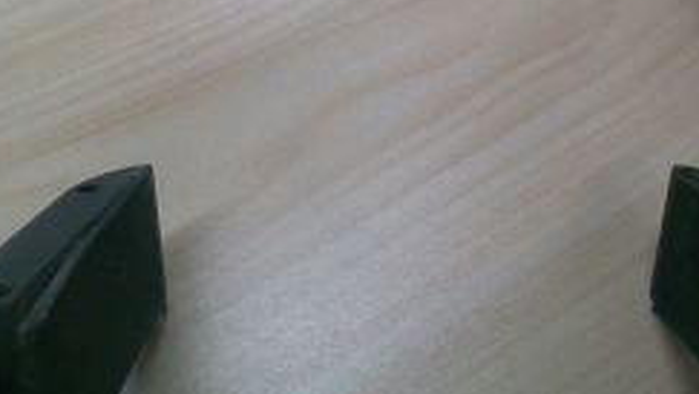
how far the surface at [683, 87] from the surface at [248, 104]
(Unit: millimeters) Looks like 87 millimeters.
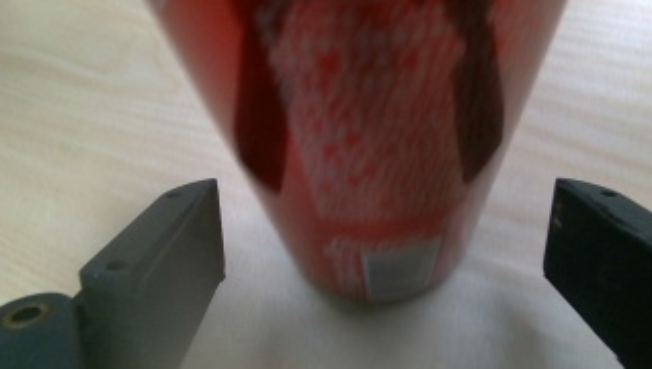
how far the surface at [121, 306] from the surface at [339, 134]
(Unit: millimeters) Looks like 38 millimeters.
